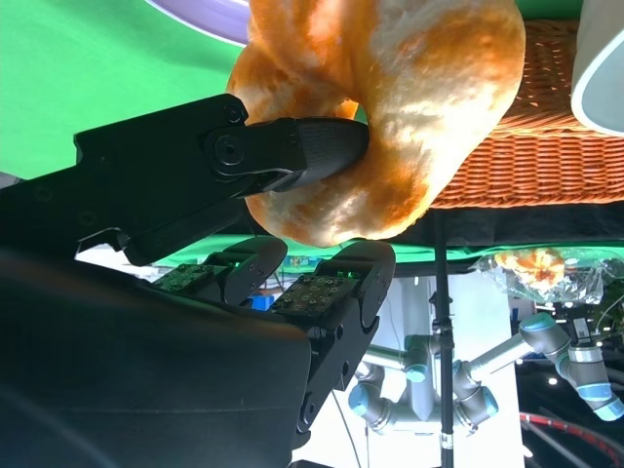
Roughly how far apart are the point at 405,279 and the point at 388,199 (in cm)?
166.4

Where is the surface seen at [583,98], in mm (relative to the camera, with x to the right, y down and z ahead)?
(110, -55, 154)

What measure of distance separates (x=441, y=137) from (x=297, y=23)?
4.5cm

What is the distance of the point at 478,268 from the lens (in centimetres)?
101.0

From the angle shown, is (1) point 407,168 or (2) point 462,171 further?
(2) point 462,171

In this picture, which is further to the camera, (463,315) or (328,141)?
(463,315)

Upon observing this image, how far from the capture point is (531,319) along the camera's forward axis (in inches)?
55.83

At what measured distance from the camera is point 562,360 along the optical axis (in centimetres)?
110.8

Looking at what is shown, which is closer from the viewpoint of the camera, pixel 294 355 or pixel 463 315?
pixel 294 355

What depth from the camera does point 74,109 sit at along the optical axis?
31.1 centimetres

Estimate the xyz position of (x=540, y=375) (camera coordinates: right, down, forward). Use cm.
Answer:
(298.7, 189.9, 499.4)

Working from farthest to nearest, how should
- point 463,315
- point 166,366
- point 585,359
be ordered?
1. point 463,315
2. point 585,359
3. point 166,366

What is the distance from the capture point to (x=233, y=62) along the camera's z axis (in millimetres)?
262

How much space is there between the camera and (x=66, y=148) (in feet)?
1.276

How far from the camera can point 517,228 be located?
822 mm

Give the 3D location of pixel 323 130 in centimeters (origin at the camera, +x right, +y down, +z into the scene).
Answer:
(0.2, -2.5, 9.3)

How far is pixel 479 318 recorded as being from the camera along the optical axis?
1.842 m

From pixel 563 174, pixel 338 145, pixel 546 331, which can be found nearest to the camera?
pixel 338 145

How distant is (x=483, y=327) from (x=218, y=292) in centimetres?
196.5

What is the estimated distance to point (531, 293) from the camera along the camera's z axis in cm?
89.7

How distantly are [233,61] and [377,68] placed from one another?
0.203 meters

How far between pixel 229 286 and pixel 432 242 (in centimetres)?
76.3

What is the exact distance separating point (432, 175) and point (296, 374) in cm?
6.0
